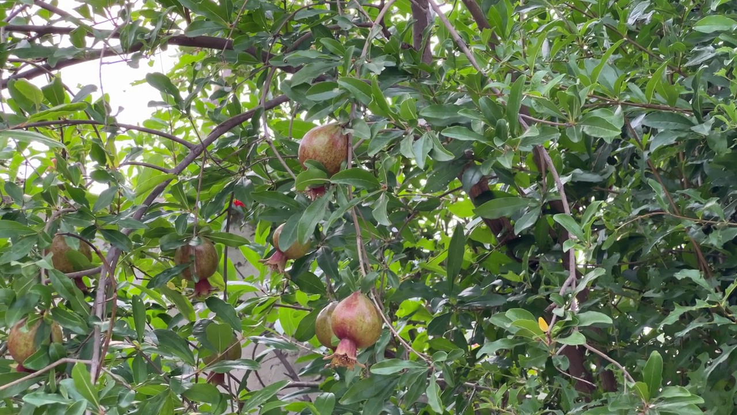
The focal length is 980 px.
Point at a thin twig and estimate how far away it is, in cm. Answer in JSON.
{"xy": [98, 123], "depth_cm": 126.2}
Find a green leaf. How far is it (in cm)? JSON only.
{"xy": [503, 207], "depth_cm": 125.0}
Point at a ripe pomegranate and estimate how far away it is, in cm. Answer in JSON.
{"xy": [354, 328], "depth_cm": 108.9}
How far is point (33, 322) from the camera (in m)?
1.158
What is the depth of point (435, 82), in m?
1.260
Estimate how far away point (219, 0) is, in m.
1.368
